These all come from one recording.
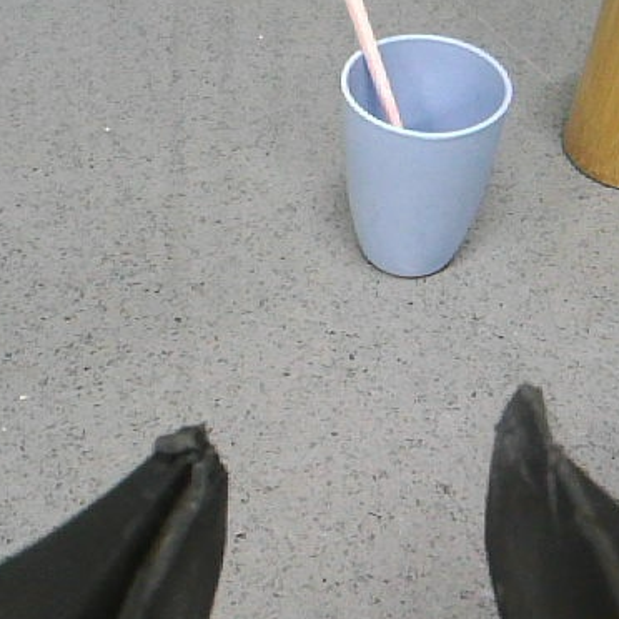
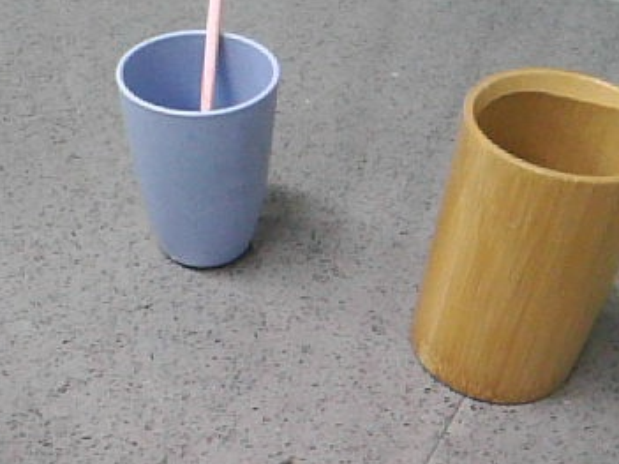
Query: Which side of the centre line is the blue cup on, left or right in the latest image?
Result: left
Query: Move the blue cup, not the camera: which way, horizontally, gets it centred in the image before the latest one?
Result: left
